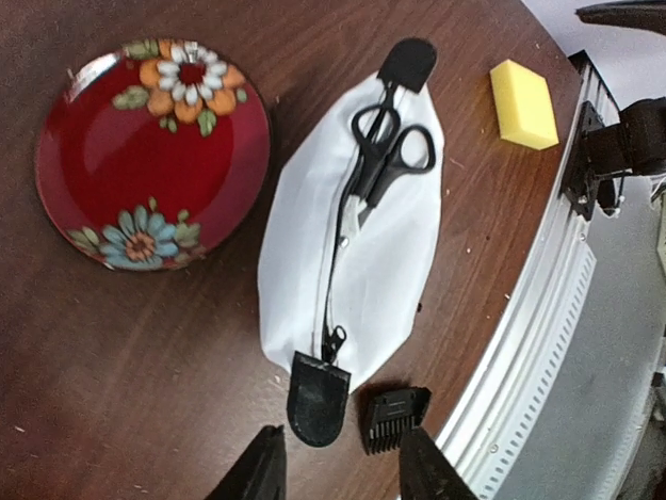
Next: the surface at x=473, y=353 or the surface at x=370, y=393, which is closer to the camera? surface at x=370, y=393
In terms of depth, which comes first from the camera: the surface at x=575, y=315 or the surface at x=278, y=95? surface at x=278, y=95
Of the surface at x=208, y=483 and the surface at x=469, y=425, which lies nearer to the camera? surface at x=208, y=483
depth of the surface at x=547, y=181
Measure in cm. 36.3
